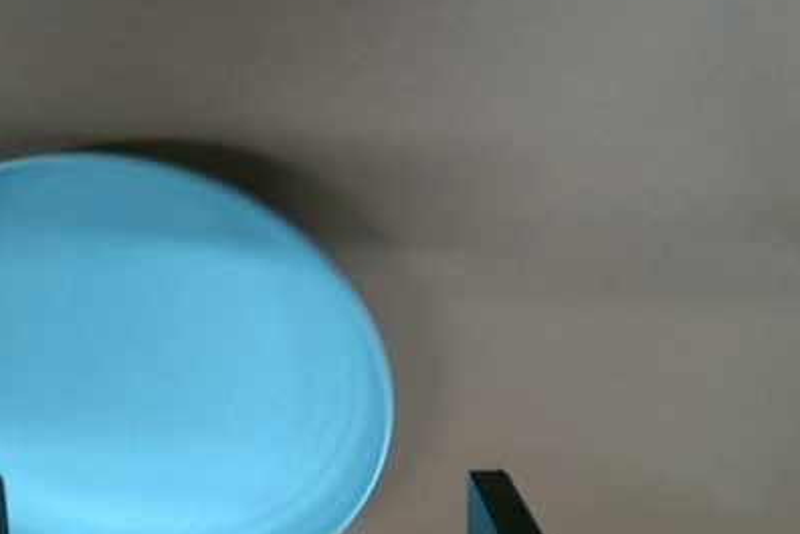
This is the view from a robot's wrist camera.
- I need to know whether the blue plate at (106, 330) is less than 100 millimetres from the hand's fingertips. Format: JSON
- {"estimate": false}
